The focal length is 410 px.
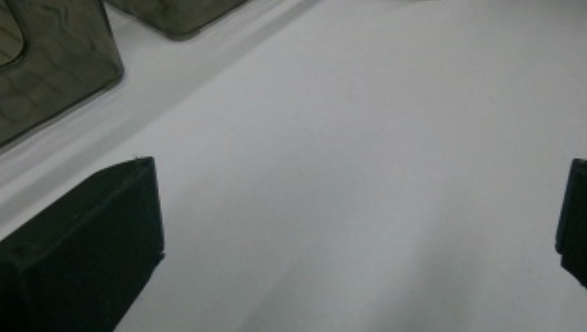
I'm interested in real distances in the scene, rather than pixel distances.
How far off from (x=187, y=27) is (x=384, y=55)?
4.08 inches

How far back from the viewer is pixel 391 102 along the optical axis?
0.631 ft

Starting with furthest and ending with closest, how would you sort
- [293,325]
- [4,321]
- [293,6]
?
[293,6]
[293,325]
[4,321]

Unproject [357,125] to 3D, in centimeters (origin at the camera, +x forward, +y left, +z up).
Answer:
(18.3, -2.9, 1.8)

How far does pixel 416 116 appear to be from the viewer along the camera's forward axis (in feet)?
0.61

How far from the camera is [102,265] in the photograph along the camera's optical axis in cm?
7.0

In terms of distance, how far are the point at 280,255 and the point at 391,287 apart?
0.129 ft

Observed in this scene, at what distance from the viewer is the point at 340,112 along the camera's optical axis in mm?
188

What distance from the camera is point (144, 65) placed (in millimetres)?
204

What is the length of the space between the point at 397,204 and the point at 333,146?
3.7cm

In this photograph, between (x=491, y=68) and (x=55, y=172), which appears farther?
(x=491, y=68)

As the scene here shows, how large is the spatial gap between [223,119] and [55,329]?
0.13m

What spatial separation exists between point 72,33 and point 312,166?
0.355 feet

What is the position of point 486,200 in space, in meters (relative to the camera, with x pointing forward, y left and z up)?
(0.160, -0.077, -0.014)

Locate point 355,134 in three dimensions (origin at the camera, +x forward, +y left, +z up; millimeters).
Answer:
(179, -28, 14)

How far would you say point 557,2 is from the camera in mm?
255

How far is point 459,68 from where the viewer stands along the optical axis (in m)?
0.21

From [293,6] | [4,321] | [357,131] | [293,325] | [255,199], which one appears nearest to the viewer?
[4,321]

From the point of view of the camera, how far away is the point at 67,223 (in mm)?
65

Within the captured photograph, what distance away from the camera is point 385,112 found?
0.19 meters

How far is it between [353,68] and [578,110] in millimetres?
114

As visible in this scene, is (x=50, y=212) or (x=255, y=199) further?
(x=255, y=199)

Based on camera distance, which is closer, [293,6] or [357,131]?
[357,131]
